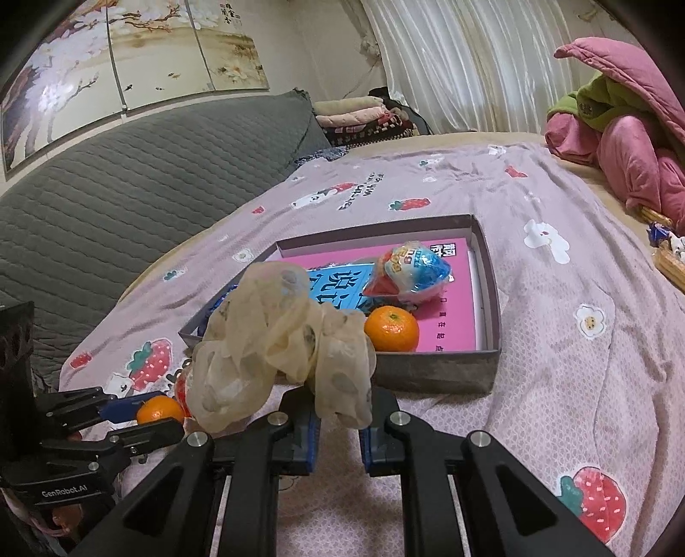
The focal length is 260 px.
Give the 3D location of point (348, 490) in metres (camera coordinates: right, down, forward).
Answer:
(0.005, 0.108, 0.120)

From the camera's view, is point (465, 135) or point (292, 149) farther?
point (292, 149)

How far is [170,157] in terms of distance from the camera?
71.3 cm

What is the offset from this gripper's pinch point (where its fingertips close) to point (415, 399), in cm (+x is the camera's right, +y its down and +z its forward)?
(4.6, 2.6, 2.5)

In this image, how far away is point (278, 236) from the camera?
49.2 cm

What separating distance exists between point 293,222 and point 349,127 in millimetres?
1549

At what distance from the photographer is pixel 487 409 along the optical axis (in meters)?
0.130

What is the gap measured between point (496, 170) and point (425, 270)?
49.8 cm

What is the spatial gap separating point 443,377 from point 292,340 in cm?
10.9

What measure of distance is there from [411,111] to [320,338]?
2.623 m

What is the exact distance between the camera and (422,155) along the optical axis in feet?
2.294

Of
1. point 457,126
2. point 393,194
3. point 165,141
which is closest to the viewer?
point 393,194

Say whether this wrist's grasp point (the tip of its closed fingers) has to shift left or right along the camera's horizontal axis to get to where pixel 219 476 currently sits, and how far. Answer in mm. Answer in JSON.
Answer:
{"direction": "left", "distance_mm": 37}

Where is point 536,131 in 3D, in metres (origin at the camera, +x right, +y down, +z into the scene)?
(1.943, -1.666, 1.635)

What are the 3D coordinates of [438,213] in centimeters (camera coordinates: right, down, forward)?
(16.0, -14.1, 39.1)

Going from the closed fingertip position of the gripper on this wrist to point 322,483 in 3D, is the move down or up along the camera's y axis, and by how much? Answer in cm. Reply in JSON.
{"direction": "down", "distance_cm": 7.2}

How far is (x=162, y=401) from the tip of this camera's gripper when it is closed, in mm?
126

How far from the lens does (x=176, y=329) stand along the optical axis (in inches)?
13.36

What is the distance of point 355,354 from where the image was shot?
0.075m

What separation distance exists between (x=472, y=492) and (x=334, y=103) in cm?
211.3

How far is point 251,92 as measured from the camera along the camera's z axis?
130.1 centimetres

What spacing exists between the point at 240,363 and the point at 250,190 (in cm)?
117.3

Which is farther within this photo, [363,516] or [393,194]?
[393,194]

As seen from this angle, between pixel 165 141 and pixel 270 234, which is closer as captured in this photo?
pixel 270 234

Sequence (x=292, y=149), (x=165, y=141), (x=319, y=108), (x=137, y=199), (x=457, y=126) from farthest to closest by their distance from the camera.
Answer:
(x=457, y=126), (x=319, y=108), (x=292, y=149), (x=165, y=141), (x=137, y=199)

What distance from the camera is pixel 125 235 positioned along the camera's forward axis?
0.585 meters

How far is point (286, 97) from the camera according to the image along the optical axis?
1362 mm
